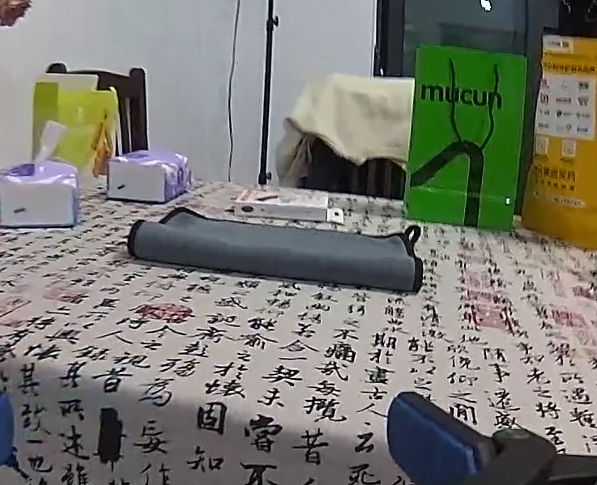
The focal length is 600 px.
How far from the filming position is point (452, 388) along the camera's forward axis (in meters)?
0.381

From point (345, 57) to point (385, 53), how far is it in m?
0.188

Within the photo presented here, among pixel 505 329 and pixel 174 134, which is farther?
pixel 174 134

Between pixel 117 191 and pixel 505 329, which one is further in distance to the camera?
pixel 117 191

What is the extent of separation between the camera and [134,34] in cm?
161.3

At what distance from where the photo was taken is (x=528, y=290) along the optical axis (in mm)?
606

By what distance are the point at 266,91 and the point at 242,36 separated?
8.76 inches

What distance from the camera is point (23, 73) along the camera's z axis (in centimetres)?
117.2

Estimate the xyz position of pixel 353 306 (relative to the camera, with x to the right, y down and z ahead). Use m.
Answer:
(0.049, 0.055, 0.523)

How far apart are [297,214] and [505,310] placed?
0.381 meters

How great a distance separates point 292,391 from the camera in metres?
0.363

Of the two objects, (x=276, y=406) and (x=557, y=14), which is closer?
(x=276, y=406)

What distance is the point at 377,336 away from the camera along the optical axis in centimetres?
45.7

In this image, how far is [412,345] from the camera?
1.465 feet

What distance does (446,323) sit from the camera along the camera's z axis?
49.9 cm

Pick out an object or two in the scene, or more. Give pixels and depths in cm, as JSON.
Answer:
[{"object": "towel", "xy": [275, 248], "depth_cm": 58.3}]

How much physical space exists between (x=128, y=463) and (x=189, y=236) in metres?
0.279

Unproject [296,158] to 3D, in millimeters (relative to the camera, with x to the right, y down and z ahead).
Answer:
(-3, -251, 1792)
